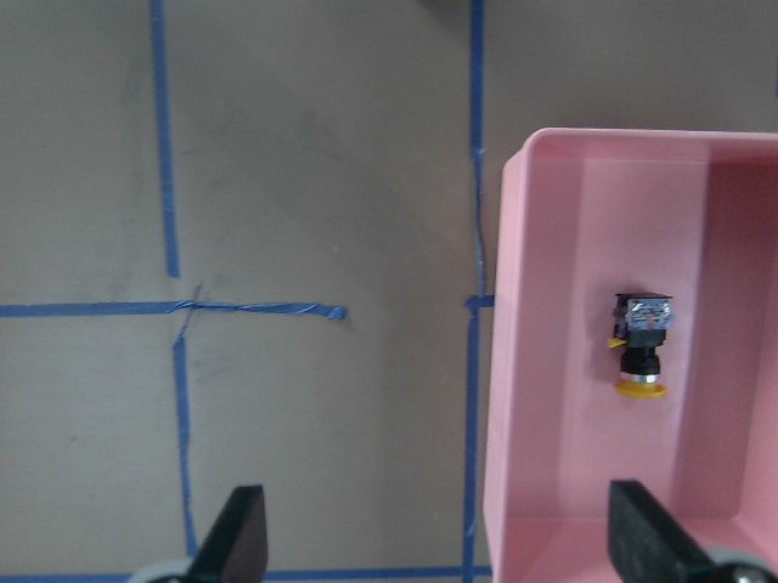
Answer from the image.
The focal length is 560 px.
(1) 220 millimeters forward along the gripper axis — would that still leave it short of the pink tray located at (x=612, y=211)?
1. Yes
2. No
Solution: 1. Yes
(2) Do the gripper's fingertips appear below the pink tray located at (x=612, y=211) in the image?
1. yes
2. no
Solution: 1. yes
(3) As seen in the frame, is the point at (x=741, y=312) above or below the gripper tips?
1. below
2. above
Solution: 2. above
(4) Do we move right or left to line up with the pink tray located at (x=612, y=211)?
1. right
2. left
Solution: 1. right
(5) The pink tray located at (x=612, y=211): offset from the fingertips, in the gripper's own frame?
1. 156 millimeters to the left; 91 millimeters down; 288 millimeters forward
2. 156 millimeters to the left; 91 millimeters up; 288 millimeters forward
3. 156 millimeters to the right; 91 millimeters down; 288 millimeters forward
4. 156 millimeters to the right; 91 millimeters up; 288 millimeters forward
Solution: 4. 156 millimeters to the right; 91 millimeters up; 288 millimeters forward
